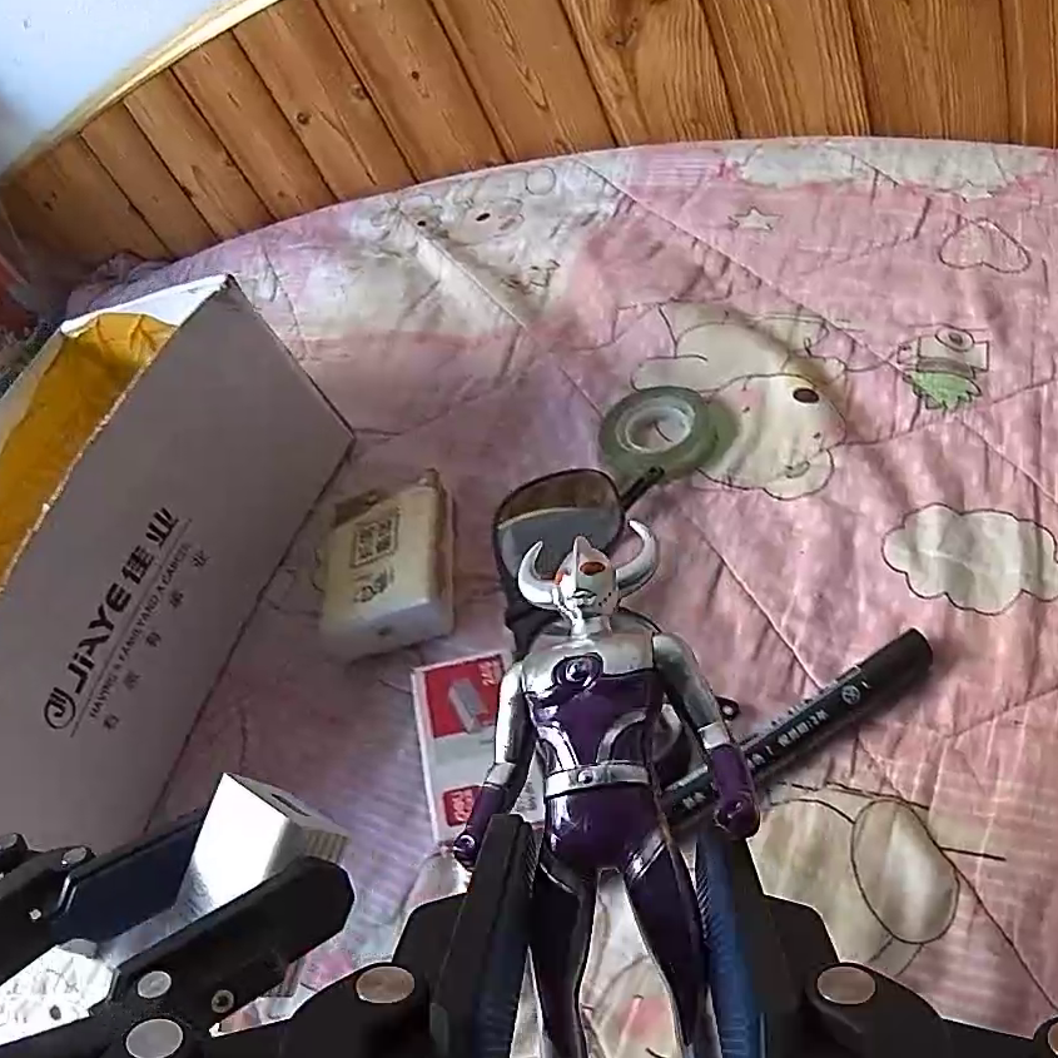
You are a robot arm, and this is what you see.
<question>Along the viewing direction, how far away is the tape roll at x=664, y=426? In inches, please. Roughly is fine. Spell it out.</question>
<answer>thirteen inches</answer>
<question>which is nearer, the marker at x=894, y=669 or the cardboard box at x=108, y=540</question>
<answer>the marker</answer>
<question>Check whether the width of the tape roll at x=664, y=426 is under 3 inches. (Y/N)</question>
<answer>Y</answer>
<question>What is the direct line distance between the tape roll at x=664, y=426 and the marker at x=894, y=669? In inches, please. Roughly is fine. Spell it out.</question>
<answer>six inches</answer>
